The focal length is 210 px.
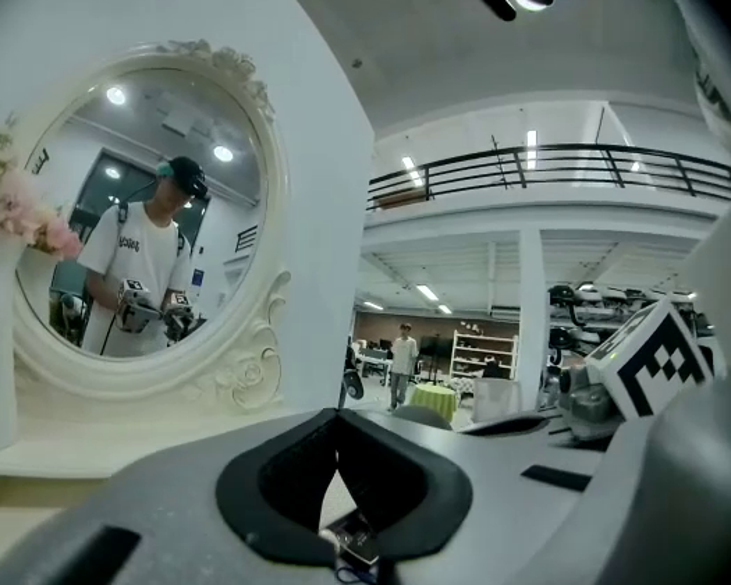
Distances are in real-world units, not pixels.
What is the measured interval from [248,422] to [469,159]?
3.663 metres

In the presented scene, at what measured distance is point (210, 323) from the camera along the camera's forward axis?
307 mm

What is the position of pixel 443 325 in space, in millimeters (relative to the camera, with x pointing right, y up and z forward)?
(2229, -909, 5865)

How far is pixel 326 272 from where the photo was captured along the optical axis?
1.992 feet

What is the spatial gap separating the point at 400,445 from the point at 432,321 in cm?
614.2

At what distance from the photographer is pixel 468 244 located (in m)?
2.602

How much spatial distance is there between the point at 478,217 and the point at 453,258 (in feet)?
3.829

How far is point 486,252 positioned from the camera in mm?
2996

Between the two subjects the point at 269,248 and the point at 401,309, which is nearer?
the point at 269,248

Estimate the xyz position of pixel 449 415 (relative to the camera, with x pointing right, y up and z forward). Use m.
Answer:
(1.179, -1.647, 2.549)

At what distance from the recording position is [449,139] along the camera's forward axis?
12.105 ft

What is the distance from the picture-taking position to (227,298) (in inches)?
13.66

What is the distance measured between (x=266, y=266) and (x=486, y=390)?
193.8 cm

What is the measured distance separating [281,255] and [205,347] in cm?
24.3

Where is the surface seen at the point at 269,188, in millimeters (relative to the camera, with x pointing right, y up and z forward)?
(-208, 237, 416)

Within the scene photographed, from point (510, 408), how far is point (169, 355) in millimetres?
2148

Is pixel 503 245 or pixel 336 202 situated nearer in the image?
pixel 336 202

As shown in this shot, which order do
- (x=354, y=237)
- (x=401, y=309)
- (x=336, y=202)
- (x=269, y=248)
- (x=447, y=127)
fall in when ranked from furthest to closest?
(x=401, y=309), (x=447, y=127), (x=354, y=237), (x=336, y=202), (x=269, y=248)

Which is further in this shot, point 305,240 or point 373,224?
point 373,224

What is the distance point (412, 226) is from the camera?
8.793ft

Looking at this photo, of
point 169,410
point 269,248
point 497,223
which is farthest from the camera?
point 497,223

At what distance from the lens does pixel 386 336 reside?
5.789 meters

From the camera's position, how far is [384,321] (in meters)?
5.806
